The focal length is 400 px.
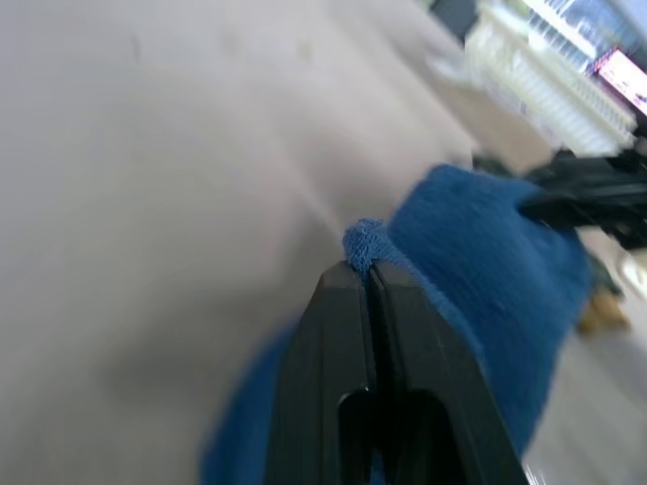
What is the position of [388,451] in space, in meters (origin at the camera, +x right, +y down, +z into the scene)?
(0.011, 0.034, 0.065)

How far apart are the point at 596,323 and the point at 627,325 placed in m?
0.063

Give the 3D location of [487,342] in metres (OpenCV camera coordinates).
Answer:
(0.053, 0.031, 0.128)

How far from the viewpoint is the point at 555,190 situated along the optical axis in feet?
0.556

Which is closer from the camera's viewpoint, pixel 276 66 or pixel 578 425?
pixel 578 425

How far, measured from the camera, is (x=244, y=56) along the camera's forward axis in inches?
11.16

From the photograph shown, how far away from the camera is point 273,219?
19.7 centimetres

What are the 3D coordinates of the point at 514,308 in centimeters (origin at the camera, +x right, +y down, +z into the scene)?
(6.3, 2.1, 13.2)

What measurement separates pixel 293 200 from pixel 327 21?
29.4cm

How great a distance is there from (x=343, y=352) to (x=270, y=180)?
6.39 inches

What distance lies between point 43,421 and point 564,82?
473 mm

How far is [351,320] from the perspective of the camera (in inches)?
2.70

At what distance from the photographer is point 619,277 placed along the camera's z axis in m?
0.419

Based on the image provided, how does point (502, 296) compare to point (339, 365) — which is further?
point (502, 296)

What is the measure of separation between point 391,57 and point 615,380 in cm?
38.2

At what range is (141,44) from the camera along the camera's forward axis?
229 millimetres

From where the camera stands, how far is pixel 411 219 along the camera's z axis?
6.41 inches

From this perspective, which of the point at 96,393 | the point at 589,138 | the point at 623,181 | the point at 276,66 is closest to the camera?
the point at 96,393

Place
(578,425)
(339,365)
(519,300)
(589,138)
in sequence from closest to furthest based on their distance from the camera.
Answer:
(339,365) < (519,300) < (578,425) < (589,138)

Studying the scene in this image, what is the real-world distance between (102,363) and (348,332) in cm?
9.0

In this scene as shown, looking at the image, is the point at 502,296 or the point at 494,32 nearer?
the point at 502,296

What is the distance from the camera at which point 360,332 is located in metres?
0.066

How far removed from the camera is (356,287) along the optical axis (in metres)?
0.078
